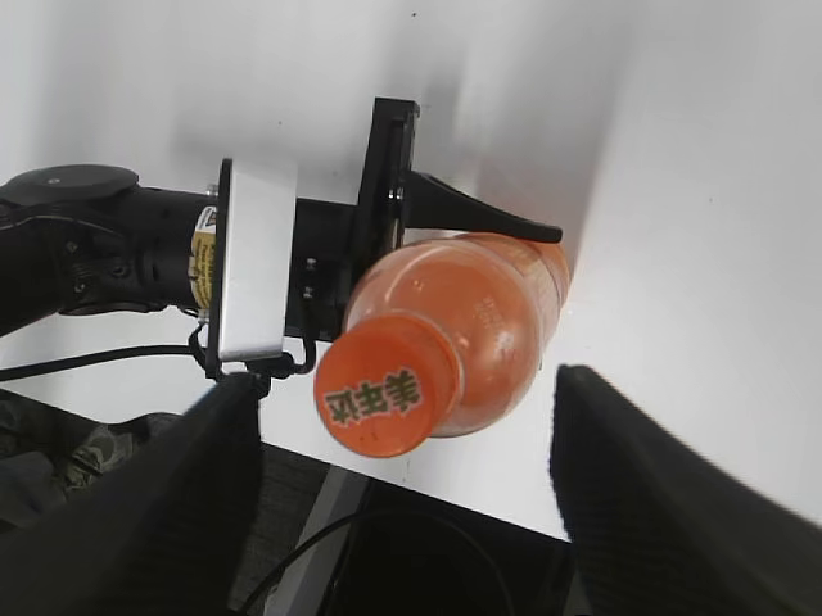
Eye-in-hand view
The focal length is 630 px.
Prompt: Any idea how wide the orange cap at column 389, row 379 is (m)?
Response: 0.033m

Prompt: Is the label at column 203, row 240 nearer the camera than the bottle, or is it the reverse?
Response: The bottle

